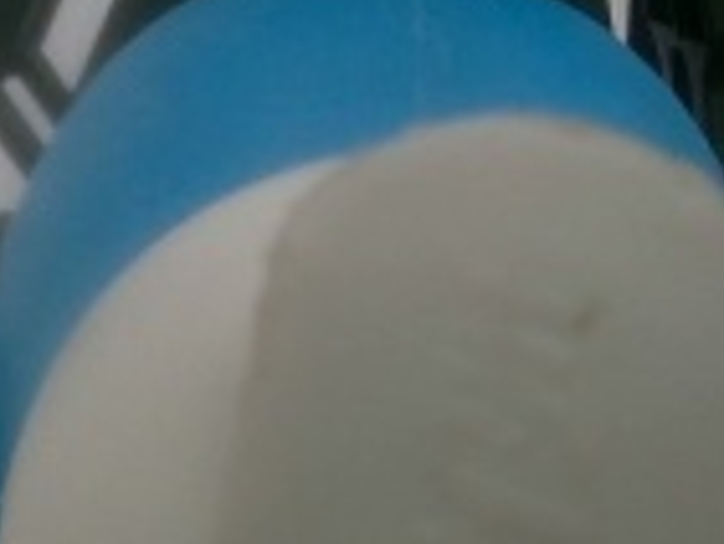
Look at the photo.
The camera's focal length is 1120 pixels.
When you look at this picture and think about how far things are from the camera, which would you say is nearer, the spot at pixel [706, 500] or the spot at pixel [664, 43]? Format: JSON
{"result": "spot at pixel [706, 500]"}
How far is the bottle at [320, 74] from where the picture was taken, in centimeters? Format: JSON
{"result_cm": 7.4}
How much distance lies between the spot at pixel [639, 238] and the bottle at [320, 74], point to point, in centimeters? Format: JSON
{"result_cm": 2.4}
